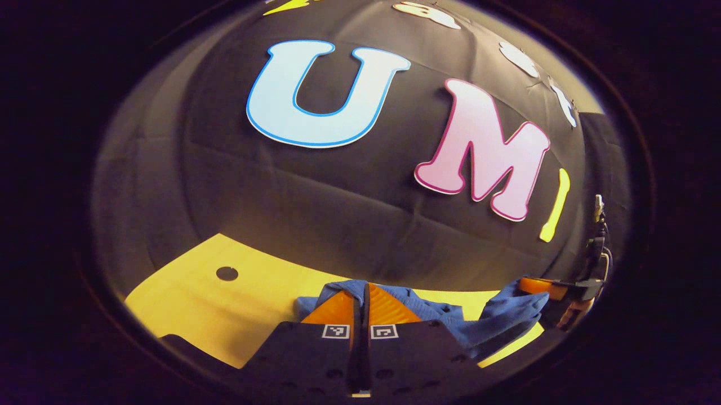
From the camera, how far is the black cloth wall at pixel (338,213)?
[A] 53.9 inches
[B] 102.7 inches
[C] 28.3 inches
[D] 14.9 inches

D

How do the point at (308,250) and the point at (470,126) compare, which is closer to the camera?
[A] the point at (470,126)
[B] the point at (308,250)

A

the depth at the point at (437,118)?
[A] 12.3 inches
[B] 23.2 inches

A

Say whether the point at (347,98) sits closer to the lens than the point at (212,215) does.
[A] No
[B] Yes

B

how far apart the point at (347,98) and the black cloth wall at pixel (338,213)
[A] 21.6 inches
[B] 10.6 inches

B

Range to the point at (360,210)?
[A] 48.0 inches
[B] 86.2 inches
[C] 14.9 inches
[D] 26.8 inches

C

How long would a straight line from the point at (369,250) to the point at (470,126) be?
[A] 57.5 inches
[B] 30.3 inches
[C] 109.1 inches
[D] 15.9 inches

D

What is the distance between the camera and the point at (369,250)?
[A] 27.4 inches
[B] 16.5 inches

B

